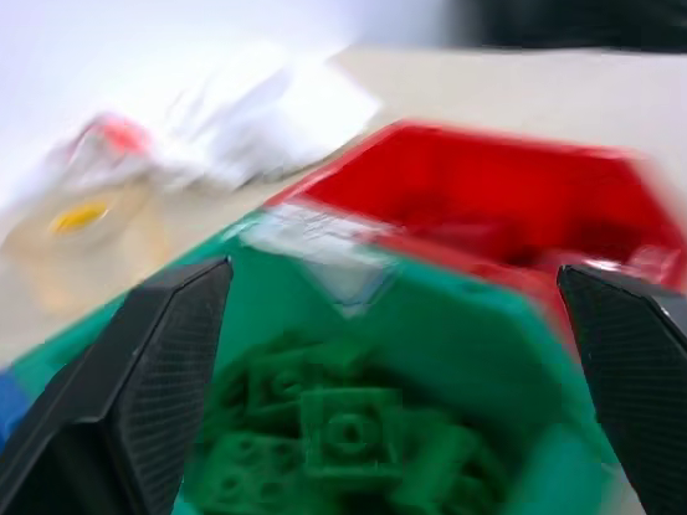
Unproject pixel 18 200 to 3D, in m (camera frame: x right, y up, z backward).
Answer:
(-0.309, 0.055, -0.472)

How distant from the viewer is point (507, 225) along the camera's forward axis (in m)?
0.264

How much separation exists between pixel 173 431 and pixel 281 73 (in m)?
0.501

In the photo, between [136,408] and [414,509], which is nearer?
[136,408]

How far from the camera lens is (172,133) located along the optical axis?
0.495 meters

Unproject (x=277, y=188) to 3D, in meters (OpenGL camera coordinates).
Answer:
(-0.059, 0.063, -0.446)

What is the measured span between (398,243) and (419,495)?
0.306ft

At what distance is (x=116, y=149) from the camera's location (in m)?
0.513

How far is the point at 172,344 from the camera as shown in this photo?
7.2 cm

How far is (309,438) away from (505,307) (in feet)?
0.283

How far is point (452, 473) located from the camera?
164 millimetres

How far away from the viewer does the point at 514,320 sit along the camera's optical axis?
0.515ft

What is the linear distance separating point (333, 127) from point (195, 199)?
145mm

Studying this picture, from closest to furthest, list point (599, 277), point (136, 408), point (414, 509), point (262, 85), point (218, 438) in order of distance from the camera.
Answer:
point (136, 408)
point (599, 277)
point (414, 509)
point (218, 438)
point (262, 85)

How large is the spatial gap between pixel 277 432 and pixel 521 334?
100mm

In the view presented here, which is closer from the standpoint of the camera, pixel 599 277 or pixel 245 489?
pixel 599 277

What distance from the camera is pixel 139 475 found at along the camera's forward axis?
2.47 inches

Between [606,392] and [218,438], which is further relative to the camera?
[218,438]

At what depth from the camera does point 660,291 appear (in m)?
0.075

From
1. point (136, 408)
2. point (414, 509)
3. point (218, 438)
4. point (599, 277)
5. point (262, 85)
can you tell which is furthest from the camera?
point (262, 85)

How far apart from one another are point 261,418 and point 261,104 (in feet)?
1.213

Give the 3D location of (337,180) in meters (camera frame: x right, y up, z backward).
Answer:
(-0.004, 0.045, -0.288)

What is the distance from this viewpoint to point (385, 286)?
0.194 meters
